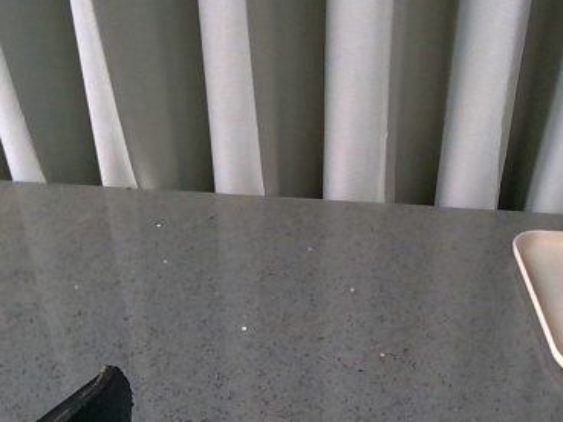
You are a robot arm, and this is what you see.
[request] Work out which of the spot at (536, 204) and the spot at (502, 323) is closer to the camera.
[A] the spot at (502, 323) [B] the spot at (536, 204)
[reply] [A] the spot at (502, 323)
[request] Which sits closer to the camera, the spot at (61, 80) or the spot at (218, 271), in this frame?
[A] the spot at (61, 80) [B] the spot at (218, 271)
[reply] [B] the spot at (218, 271)
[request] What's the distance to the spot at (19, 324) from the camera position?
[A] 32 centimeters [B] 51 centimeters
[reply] [B] 51 centimeters
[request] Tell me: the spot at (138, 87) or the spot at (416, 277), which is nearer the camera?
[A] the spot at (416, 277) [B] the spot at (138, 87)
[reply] [A] the spot at (416, 277)
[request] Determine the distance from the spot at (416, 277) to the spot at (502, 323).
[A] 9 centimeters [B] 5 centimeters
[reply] [A] 9 centimeters
